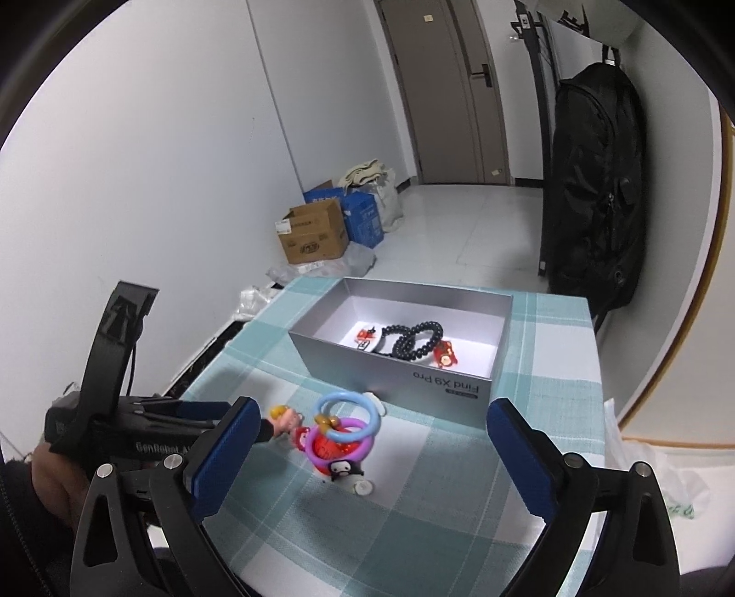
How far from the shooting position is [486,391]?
0.17m

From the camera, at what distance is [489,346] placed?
0.27 m

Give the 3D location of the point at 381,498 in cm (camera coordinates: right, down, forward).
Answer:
(0.5, 12.9, 17.5)

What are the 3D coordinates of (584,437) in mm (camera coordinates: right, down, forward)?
(164, 93, 162)

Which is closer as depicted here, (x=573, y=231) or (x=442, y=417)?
(x=442, y=417)

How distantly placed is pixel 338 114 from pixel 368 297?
1712mm

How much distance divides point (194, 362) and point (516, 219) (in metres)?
1.85

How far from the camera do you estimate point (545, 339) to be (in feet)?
0.83

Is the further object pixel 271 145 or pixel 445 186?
pixel 445 186

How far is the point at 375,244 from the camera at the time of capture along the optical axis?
1.51m

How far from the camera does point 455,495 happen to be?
0.16m

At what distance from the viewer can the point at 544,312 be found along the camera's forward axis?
28.3cm

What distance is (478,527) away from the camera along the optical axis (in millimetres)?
141

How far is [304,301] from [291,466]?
0.26 meters

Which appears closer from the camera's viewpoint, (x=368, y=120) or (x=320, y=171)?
(x=320, y=171)

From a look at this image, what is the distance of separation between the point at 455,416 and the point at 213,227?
1113mm

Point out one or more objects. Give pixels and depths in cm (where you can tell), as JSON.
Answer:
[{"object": "blue ring", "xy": [347, 411]}, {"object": "teal checked tablecloth", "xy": [437, 505], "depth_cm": 16.2}, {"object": "black bag", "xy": [592, 193], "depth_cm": 28.7}, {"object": "purple ring", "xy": [337, 441]}, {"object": "grey open box", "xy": [413, 374], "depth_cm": 19.8}]

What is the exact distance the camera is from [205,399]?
0.29m
